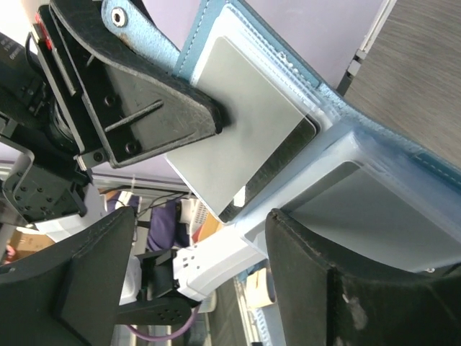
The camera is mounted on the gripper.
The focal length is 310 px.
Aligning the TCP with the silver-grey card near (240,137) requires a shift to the right.
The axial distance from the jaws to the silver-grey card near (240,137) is 19 mm.
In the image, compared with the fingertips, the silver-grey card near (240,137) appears higher.
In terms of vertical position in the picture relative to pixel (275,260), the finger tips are further up.
